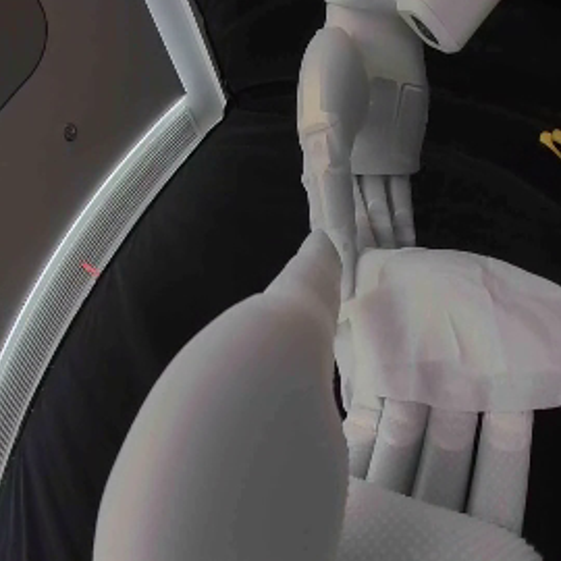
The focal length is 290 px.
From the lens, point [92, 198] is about 110.3cm away.
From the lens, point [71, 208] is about 104.2cm away.
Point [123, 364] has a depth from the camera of 83.5cm.
